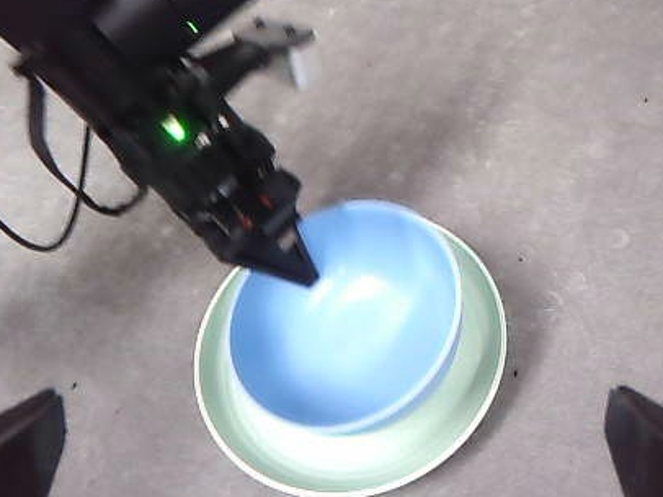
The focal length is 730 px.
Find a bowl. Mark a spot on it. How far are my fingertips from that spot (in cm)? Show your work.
Where the fingertips would meet: pixel (340, 411), depth ≈ 12.3 cm
Bowl: pixel (345, 309), depth ≈ 47.2 cm
Forward = object depth − fingertip depth = 47.2 − 12.3 = 34.9 cm
Right of the fingertips ≈ 0.6 cm
Down from the fingertips ≈ 1.9 cm
Straight-line distance = √(forward² + right² + down²) = √(34.9² + 0.6² + 1.9²) = 35.0 cm
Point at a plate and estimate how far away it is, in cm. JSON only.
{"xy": [477, 385], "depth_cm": 44.2}
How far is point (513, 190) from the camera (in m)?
0.53
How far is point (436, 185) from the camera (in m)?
0.54
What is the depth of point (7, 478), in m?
0.10
